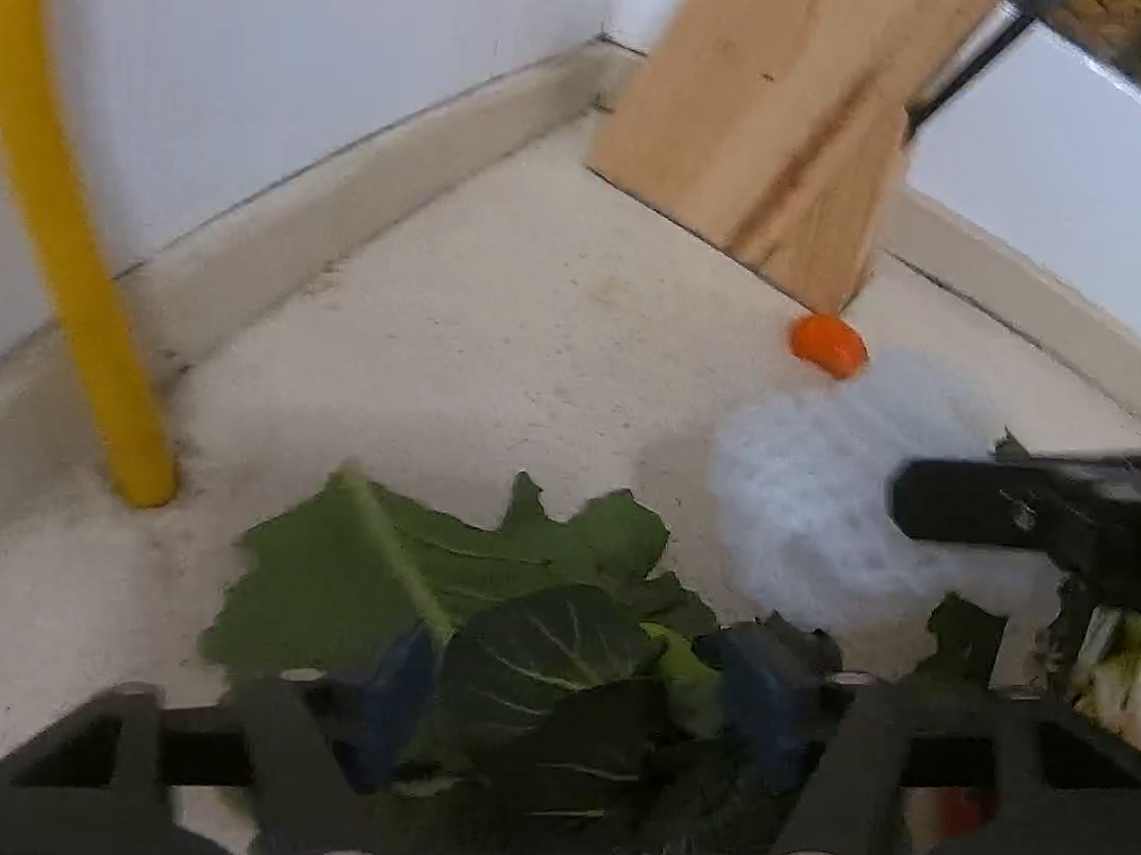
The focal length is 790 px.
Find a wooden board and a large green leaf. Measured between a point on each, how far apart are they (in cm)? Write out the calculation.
Wooden board: at (762, 125), depth ~ 33.7 cm
Large green leaf: at (348, 567), depth ~ 21.9 cm
Difference in the image plane ~ 23.7 cm
Depth difference = 33.7 - 21.9 = 11.8 cm
Distance = sqrt(difference in the image plane**2 + depth difference**2) = sqrt(23.7**2 + 11.8**2) = 26.5 cm
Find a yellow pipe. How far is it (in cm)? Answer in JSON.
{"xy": [101, 342], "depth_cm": 18.1}
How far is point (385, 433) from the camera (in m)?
0.260
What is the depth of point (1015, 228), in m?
0.407
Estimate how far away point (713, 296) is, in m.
0.360
